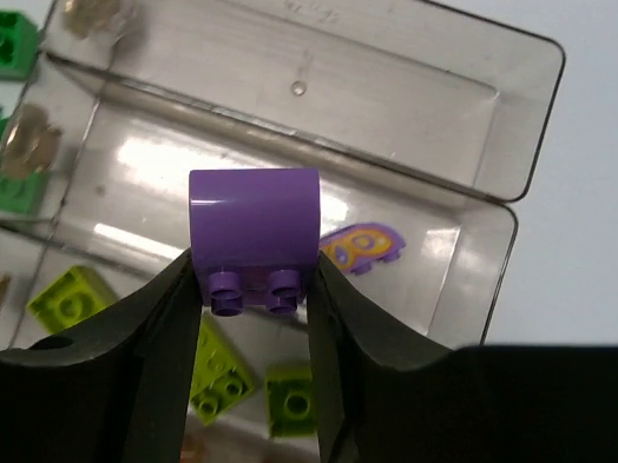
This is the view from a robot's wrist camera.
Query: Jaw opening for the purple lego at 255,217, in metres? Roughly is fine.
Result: 0.03 metres.
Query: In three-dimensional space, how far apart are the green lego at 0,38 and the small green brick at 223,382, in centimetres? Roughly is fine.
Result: 22 centimetres.
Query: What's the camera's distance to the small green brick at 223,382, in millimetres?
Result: 239 millimetres.
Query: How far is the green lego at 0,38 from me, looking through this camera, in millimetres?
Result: 250 millimetres.
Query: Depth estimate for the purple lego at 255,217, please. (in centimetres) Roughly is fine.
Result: 12 centimetres.
